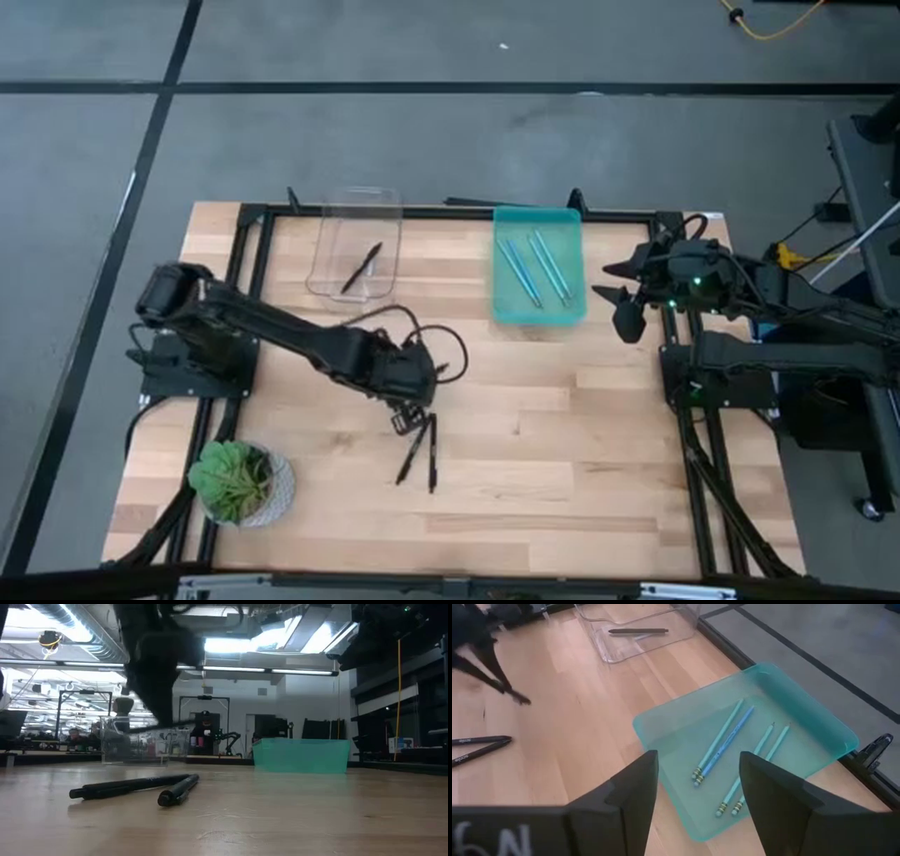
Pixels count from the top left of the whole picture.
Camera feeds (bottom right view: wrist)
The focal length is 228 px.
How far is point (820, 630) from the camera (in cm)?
193.2
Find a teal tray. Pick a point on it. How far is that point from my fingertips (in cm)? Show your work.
Where the fingertips would meet: pixel (697, 768), depth ≈ 10.9 cm
Teal tray: pixel (816, 709), depth ≈ 33.7 cm
Forward = object depth - fingertip depth = 33.7 - 10.9 = 22.8 cm
Right of the fingertips ≈ 20.0 cm
Down from the fingertips ≈ -4.9 cm
Total distance = sqrt(forward^2 + right^2 + down^2) = sqrt(22.8^2 + 20.0^2 + (-4.9)^2) = 30.7 cm
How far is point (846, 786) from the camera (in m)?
0.321
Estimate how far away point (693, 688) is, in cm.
43.6
